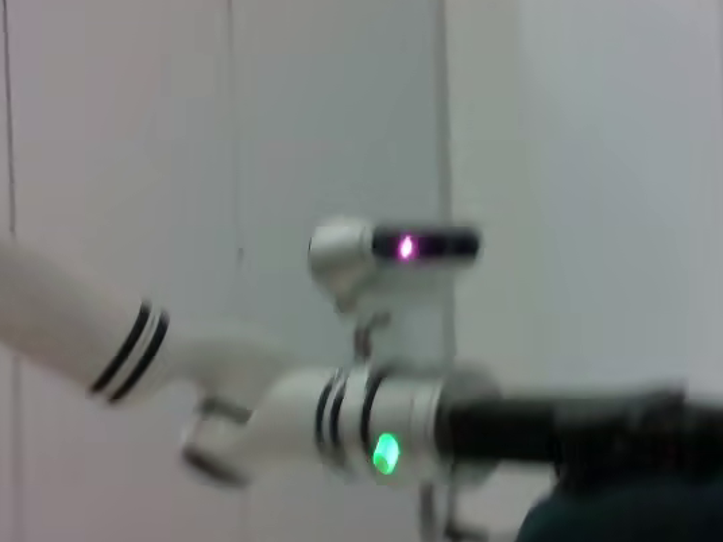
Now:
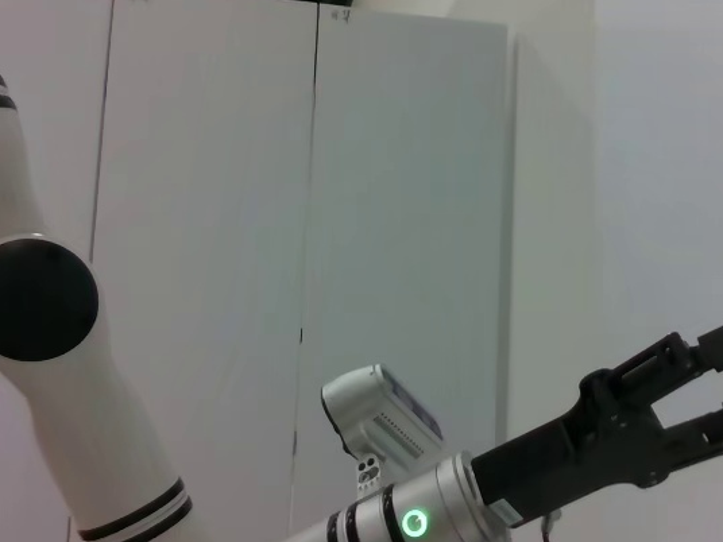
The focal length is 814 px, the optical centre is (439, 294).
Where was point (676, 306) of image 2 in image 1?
[609, 168]
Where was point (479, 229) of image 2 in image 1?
[413, 110]
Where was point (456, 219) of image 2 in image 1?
[388, 100]
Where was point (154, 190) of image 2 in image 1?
[65, 93]
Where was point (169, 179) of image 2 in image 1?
[79, 80]
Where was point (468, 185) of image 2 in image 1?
[398, 64]
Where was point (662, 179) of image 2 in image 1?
[589, 37]
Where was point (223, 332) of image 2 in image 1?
[158, 237]
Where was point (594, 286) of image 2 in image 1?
[529, 157]
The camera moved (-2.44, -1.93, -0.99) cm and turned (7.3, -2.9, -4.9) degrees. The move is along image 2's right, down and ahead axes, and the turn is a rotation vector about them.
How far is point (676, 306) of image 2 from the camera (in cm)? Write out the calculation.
Match in image 1: (609, 168)
Lens distortion: small
Corrected for the turn = (609, 168) rotated by (-7.3, 2.9, 4.9) degrees = (656, 288)
Shift in x = 656 - 676 = -20 px
Pixels from centre = 656 - 439 = 217 px
Depth = (focal length * move right - pixels from centre * move ahead) / shift = (814 * (-2.44) - 217 * (-0.99)) / (-20) = (-1986.16 - (-214.83)) / (-20) = -1771.33 / (-20) = 88.6 cm
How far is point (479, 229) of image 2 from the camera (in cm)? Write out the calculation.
Match in image 1: (413, 110)
Lens distortion: small
Corrected for the turn = (413, 110) rotated by (-7.3, 2.9, 4.9) degrees = (465, 217)
Shift in x = 465 - 479 = -14 px
Pixels from centre = 465 - 439 = 26 px
Depth = (focal length * move right - pixels from centre * move ahead) / shift = (814 * (-2.44) - 26 * (-0.99)) / (-14) = (-1986.16 - (-25.74)) / (-14) = -1960.42 / (-14) = 140.0 cm
